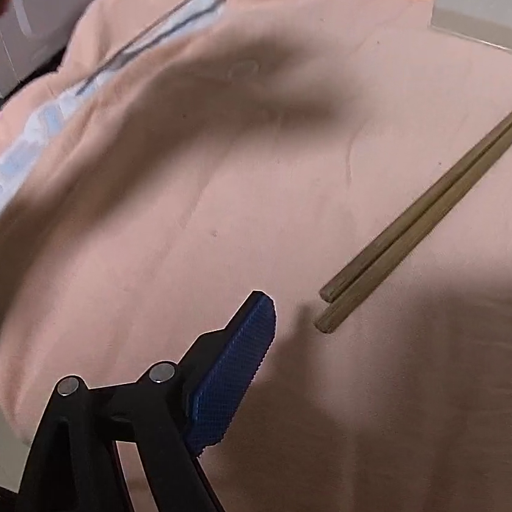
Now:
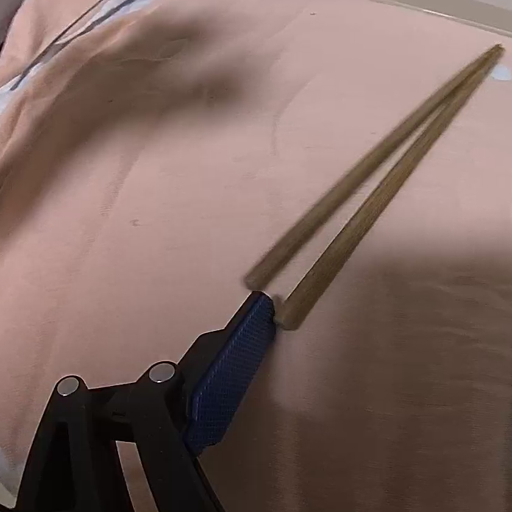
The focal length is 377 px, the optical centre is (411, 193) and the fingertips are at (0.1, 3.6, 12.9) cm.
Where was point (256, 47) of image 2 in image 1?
[326, 73]
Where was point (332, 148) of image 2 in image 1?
[402, 176]
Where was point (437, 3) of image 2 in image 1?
[496, 36]
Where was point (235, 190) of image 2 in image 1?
[312, 210]
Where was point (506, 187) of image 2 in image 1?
out of view
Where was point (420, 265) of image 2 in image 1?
[470, 287]
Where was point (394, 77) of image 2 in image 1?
[457, 109]
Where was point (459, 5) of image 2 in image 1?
out of view
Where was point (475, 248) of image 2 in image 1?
out of view
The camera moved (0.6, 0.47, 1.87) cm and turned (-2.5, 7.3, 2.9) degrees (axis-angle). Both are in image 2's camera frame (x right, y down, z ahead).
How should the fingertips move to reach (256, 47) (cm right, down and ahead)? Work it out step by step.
Same point in image 1: (326, 73)
Lens distortion: too large to triangulate
Depth ≈ 21.9 cm
Right of the camera ≈ -10.2 cm
Down from the camera ≈ -9.5 cm
Offset = (right, down, depth) - fingertips = (-10.2, -9.5, 21.9) - (0.1, 3.6, 12.9) = (-10.3, -13.1, 9.0) cm
Between the fingers? no
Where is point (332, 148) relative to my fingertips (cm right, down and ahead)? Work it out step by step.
Same point in image 1: (402, 176)
Lens distortion: too large to triangulate
Depth ≈ 17.0 cm
Right of the camera = (x - centre x) · depth / focal length = (332 - 411) · 17.0 / 377 = -3.6 cm
Down from the camera = (y - centre y) · depth / focal length = (148 - 193) · 17.0 / 377 = -2.0 cm
Offset = (right, down, depth) - fingertips = (-3.6, -2.0, 17.0) - (0.1, 3.6, 12.9) = (-3.7, -5.6, 4.1) cm
Between the fingers? no
